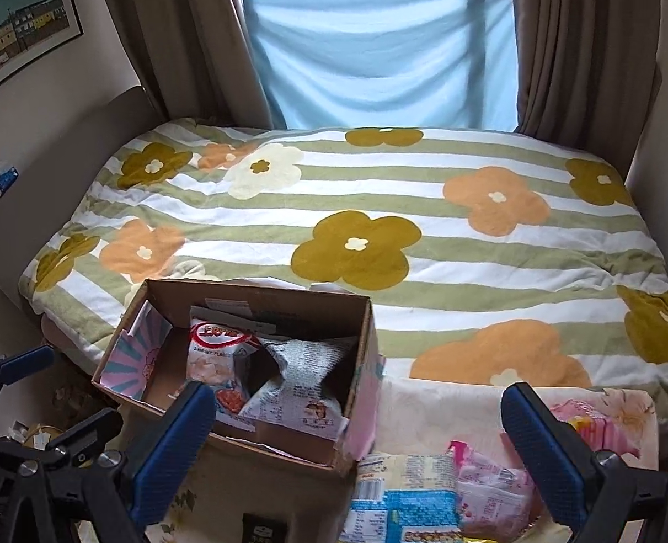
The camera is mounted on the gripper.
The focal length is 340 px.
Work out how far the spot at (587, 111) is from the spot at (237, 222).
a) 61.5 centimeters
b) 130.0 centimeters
b

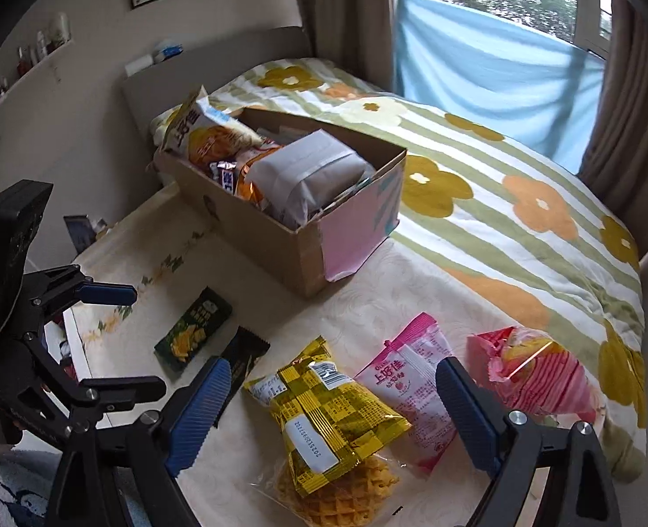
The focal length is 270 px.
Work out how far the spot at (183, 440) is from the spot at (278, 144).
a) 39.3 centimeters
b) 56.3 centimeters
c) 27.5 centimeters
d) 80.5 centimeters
a

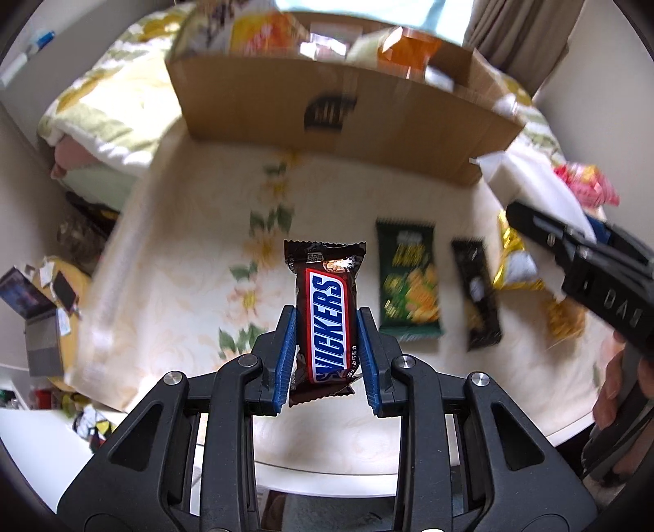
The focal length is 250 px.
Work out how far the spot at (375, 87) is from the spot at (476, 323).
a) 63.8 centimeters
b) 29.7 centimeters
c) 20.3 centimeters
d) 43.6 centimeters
c

